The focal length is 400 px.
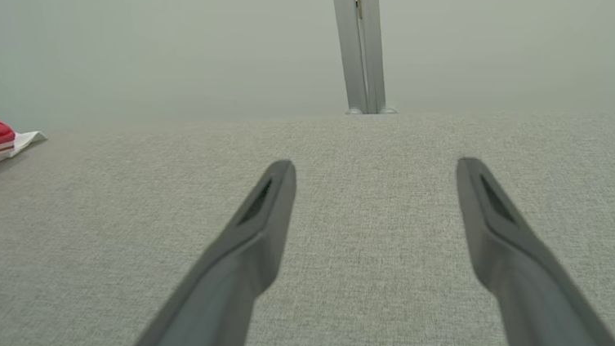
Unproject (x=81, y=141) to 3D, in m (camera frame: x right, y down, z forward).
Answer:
(-0.270, -0.039, 0.518)

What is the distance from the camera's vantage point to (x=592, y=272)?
0.734ft

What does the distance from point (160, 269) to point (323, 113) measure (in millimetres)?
556

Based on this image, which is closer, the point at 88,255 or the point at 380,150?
the point at 88,255

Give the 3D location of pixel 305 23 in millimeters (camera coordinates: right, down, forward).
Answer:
(-2, -269, 710)

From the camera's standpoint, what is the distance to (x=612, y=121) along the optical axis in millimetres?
366

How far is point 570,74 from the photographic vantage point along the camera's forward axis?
627 millimetres

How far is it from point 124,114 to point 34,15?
25.7 centimetres

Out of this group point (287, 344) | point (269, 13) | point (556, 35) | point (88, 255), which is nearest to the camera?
point (287, 344)

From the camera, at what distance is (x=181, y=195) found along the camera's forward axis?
363mm

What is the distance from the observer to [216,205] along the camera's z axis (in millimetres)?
341

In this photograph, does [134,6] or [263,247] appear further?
[134,6]

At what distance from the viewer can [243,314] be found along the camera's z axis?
79 mm

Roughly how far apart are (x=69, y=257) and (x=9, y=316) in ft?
0.165

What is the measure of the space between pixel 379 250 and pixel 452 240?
0.049m

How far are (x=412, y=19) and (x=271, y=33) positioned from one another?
259 mm

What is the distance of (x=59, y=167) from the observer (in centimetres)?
45.6

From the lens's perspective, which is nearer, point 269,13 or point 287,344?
point 287,344

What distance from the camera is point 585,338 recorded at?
58 mm

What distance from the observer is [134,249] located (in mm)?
315

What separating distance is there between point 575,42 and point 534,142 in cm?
38.8

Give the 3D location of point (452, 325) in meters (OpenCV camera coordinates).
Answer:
(0.078, 0.082, 0.216)

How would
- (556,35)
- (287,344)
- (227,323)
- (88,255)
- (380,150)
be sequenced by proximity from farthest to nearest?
(556,35) → (380,150) → (88,255) → (287,344) → (227,323)
